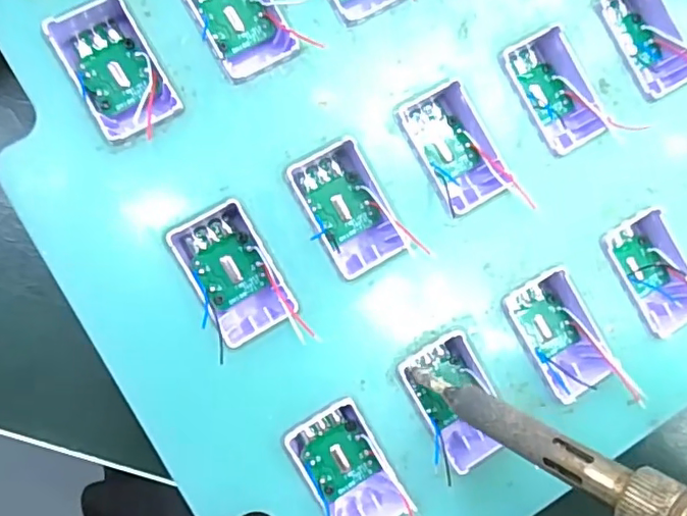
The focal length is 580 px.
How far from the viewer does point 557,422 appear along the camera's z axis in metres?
0.150

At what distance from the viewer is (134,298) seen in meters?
0.135

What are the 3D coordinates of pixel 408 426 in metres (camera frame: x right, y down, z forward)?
(0.016, 0.042, 0.144)

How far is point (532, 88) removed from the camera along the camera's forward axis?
16.1 cm

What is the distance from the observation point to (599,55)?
156 mm

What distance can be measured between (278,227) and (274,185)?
10mm

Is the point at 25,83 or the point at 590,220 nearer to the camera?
the point at 25,83

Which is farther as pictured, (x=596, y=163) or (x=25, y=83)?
(x=596, y=163)

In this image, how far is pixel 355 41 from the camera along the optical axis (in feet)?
0.476

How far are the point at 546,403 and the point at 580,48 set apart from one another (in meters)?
0.094

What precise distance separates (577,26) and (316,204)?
0.085 meters

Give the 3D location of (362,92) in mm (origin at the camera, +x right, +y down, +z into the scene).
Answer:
(5, -41, 145)

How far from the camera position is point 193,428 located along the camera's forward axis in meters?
0.136

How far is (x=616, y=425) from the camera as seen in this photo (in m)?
0.153

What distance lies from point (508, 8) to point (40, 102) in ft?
0.387

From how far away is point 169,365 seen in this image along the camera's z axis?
0.136m

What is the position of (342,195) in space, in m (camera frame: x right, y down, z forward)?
(0.000, -0.016, 0.152)

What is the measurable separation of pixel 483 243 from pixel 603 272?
0.112ft

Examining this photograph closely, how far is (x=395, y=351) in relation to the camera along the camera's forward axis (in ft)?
0.472

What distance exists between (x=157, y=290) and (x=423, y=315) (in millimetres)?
65
